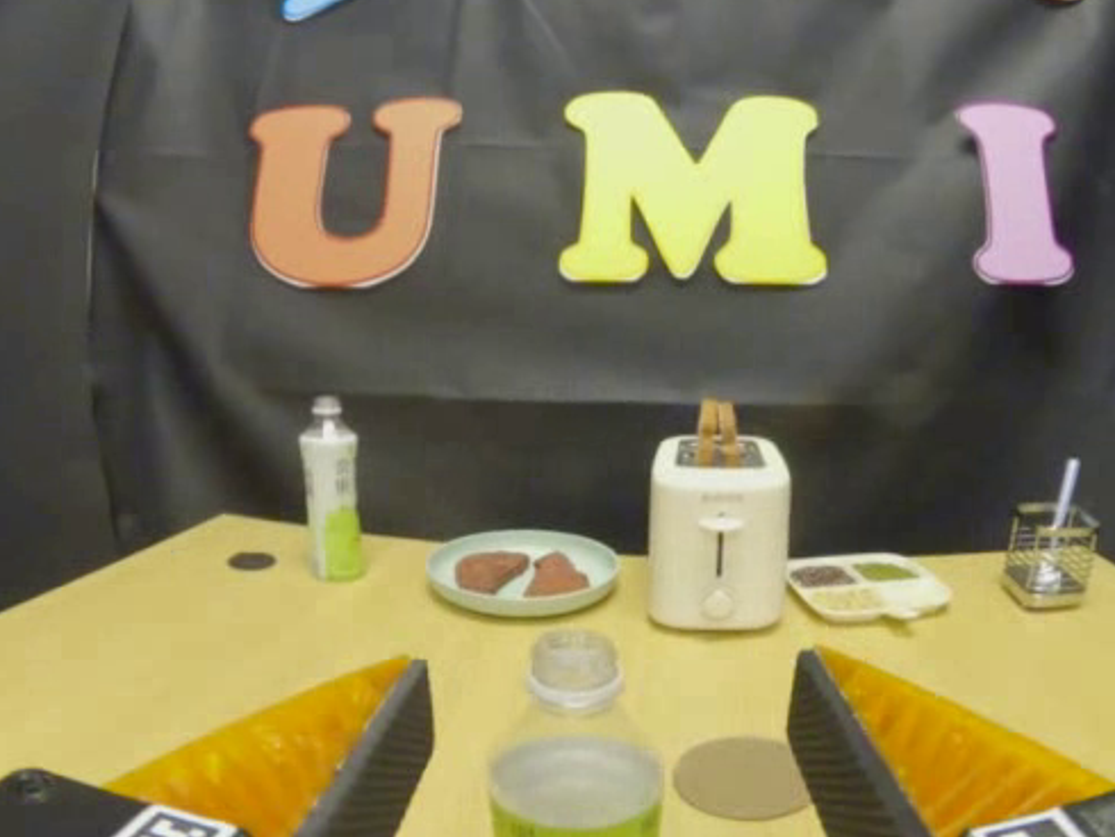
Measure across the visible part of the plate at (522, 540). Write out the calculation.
Actual size ≈ 18.8 cm
Edges: (426, 574), (617, 574)
Apparent size = 617 - 426 = 191 px
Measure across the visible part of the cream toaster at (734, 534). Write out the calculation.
Actual size ≈ 11.5 cm
Edges: (649, 534), (788, 534)
Apparent size = 788 - 649 = 139 px
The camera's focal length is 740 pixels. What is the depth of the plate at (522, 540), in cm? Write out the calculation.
Distance = focal length × actual size / apparent size = 740 × 18.8 / 191 = 72.8 cm
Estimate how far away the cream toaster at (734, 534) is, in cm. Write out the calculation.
Distance = focal length × actual size / apparent size = 740 × 11.5 / 139 = 61.2 cm
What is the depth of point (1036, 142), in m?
0.893
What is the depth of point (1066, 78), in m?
0.888
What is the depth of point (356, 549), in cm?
67.6
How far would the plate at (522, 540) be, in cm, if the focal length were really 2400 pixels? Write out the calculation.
Distance = focal length × actual size / apparent size = 2400 × 18.8 / 191 = 236.2 cm
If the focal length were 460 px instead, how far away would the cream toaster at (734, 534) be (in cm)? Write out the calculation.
Distance = focal length × actual size / apparent size = 460 × 11.5 / 139 = 38.1 cm
